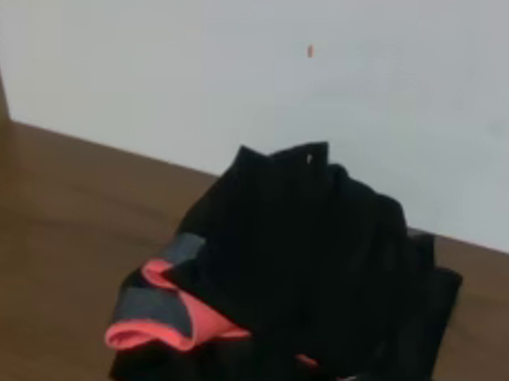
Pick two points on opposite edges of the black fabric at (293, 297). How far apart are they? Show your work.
Physical size ≈ 20.3 cm
Endpoints: (201, 253), (432, 365)
Apparent size = √((432 − 201)² + (365 − 253)²) = 257 px
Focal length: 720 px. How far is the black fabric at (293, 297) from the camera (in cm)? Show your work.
Depth = focal length × physical size ÷ apparent size = 720 × 20.3 ÷ 257 = 56.9 cm
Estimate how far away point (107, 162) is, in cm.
77.3
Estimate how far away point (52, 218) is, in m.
0.695
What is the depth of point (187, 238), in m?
0.531
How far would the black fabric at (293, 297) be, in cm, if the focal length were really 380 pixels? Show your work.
Depth = focal length × physical size ÷ apparent size = 380 × 20.3 ÷ 257 = 30.0 cm
